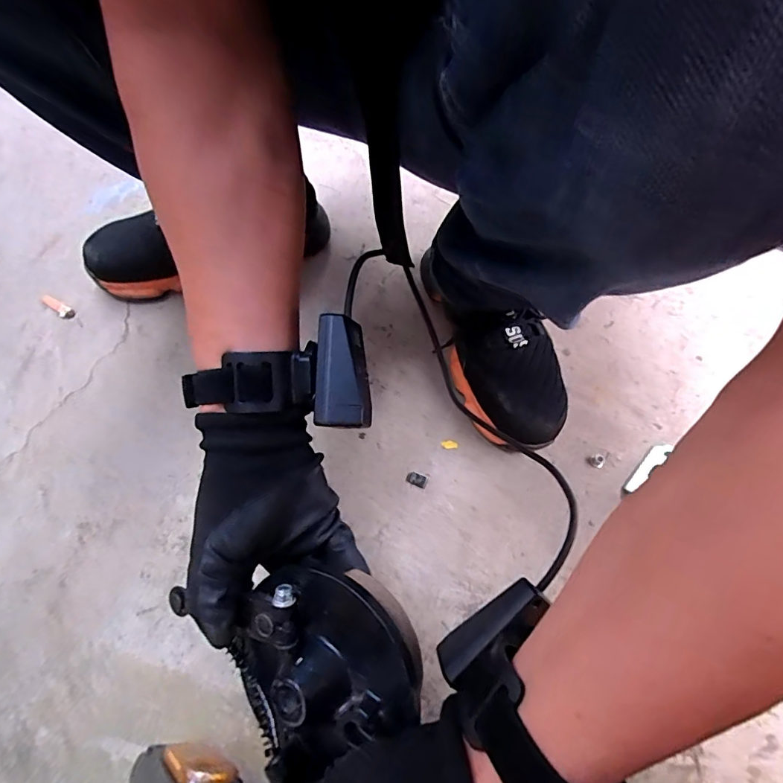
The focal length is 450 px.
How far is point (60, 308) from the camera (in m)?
0.50
